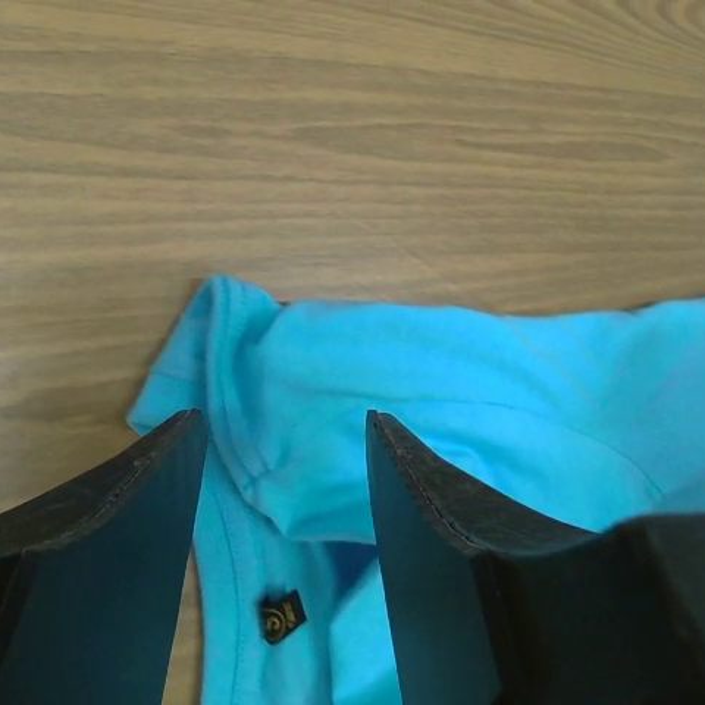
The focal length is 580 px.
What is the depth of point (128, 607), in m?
0.090
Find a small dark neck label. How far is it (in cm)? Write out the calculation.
Location: (281, 616)
Edges: (261, 624), (303, 610)
Span in the image = √((303 − 261)² + (624 − 610)²) = 44 px
Actual span ≈ 1.6 cm
Distance from the camera = focal length × actual span / span in the image = 580 × 1.6 / 44 = 21.1 cm
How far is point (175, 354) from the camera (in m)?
0.189
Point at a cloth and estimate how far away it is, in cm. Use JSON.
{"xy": [607, 417], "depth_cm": 26.1}
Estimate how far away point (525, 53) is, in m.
0.255
